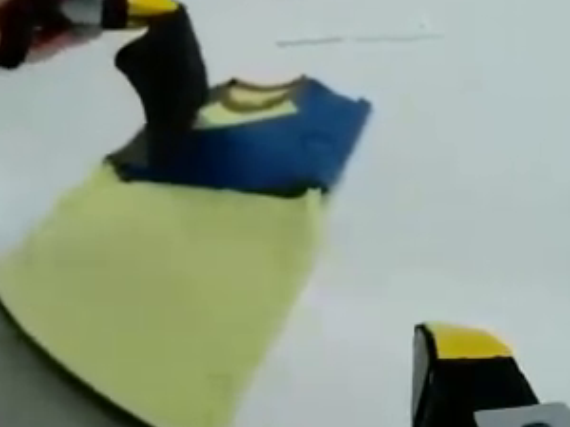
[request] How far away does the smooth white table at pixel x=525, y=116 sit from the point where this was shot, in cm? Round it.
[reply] Around 37 centimeters.
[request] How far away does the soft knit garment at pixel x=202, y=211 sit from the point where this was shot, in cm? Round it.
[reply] Around 41 centimeters.
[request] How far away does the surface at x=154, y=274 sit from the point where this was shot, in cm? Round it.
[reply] Around 37 centimeters.
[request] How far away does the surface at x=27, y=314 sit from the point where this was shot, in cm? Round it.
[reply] Around 36 centimeters.
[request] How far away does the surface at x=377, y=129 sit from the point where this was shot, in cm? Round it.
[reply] Around 42 centimeters.
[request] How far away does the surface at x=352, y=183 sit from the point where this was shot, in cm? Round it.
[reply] Around 38 centimeters.
